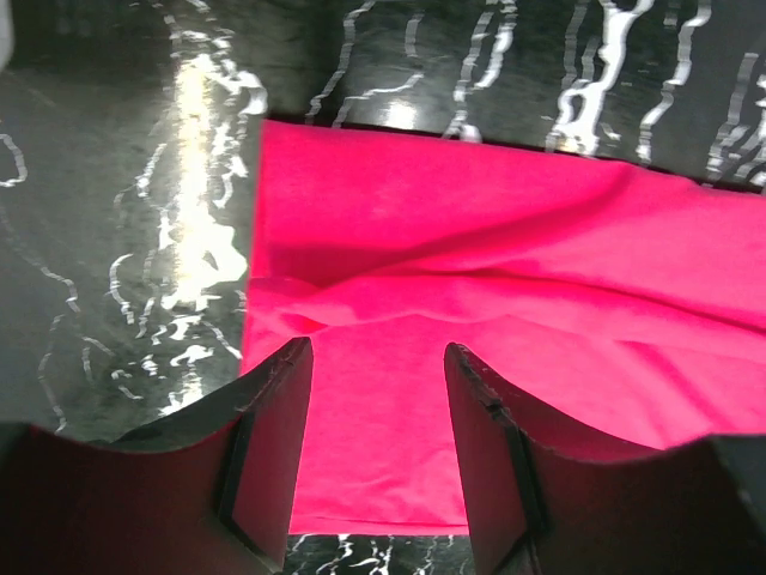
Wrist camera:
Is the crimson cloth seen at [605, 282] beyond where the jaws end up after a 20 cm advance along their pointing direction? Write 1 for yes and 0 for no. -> 0
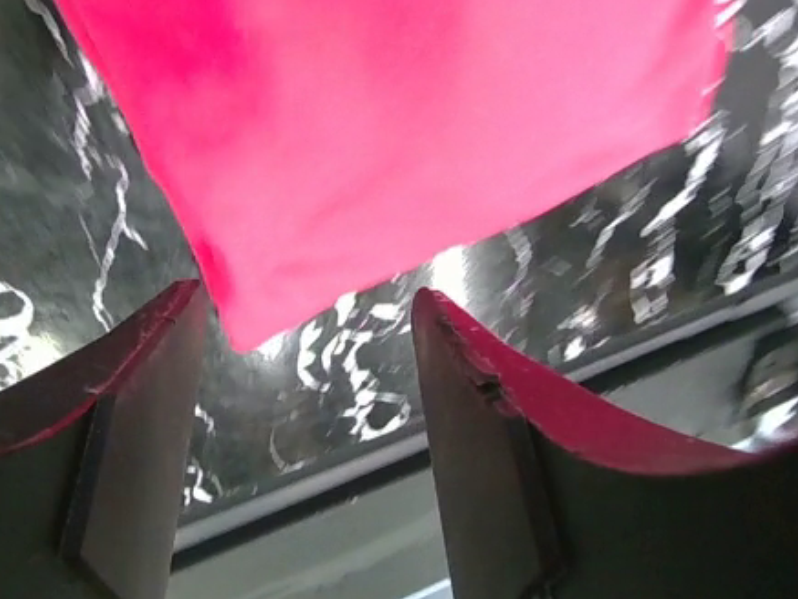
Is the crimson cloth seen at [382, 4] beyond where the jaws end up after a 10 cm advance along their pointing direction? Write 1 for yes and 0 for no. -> 0
